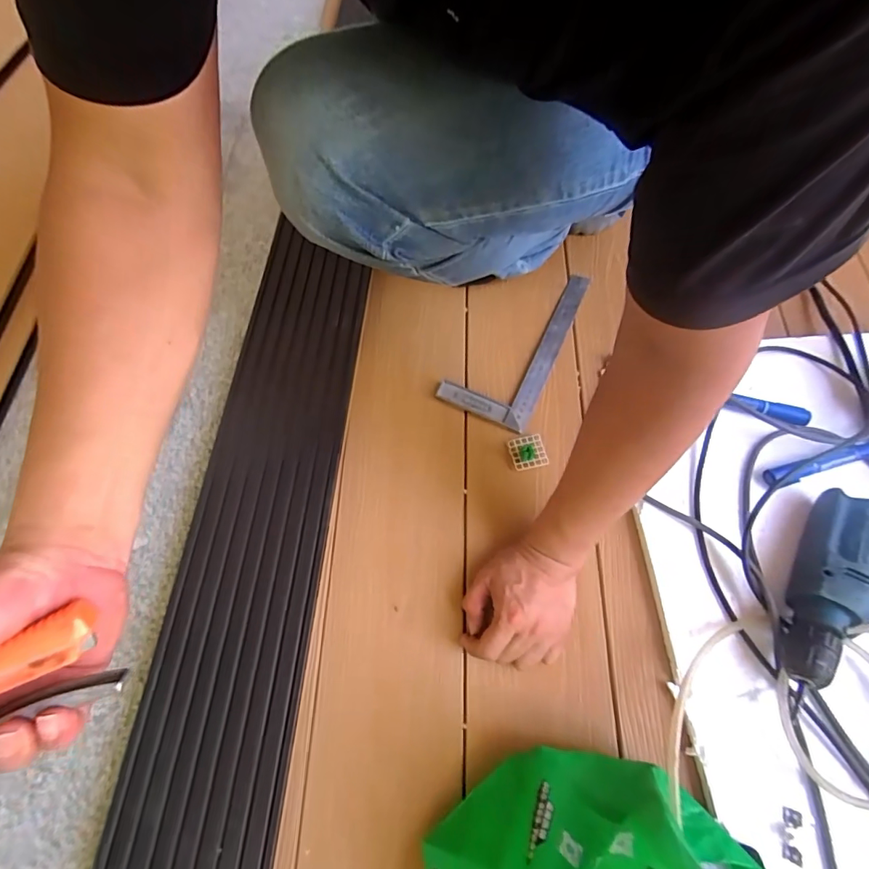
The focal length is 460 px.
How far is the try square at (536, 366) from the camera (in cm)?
64.1
